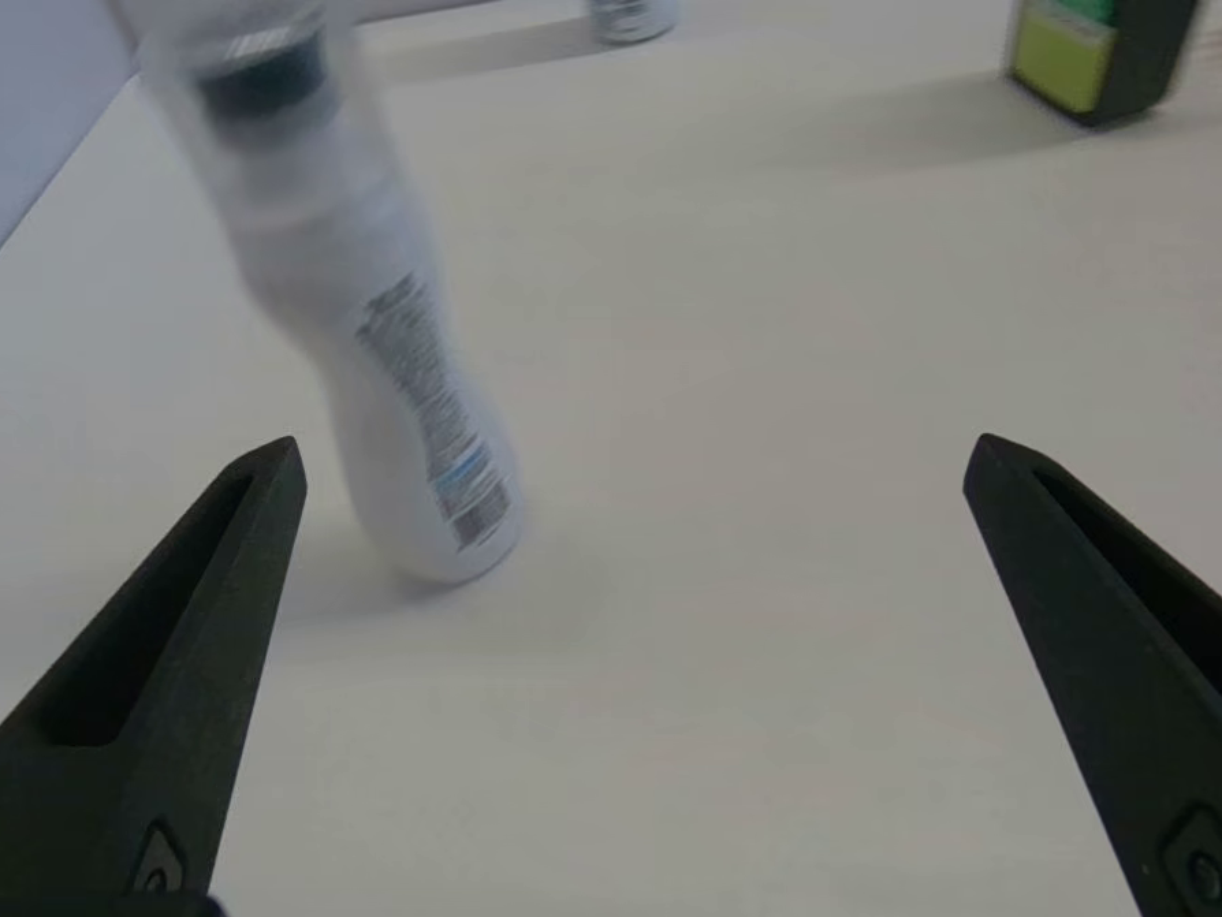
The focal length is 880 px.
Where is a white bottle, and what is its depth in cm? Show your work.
Location: (376, 343)
Edges: (259, 303), (433, 243)
Apparent span = √((433 − 259)² + (303 − 243)²) = 184 px
Actual span ≈ 4.0 cm
Distance = focal length × actual span ÷ apparent span = 880 × 4.0 ÷ 184 = 19.1 cm
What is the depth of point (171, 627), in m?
0.089
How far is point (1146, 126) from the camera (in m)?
0.350
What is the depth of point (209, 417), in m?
0.332
